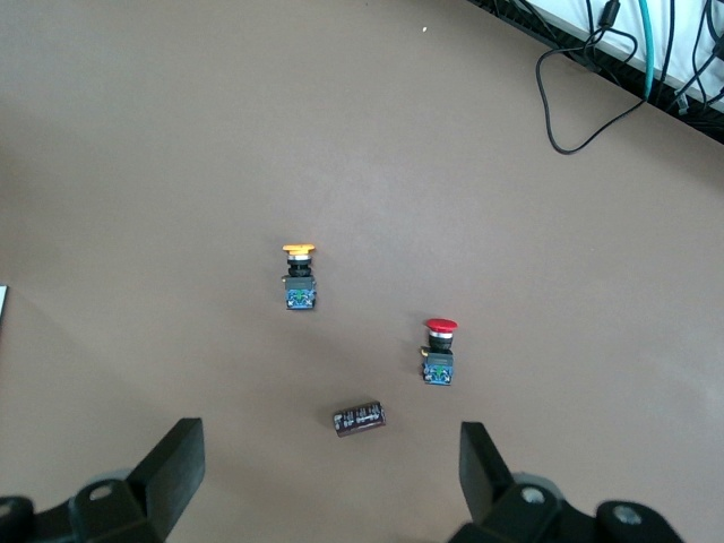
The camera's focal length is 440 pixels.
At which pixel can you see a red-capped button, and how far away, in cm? (439, 354), 53.5 centimetres
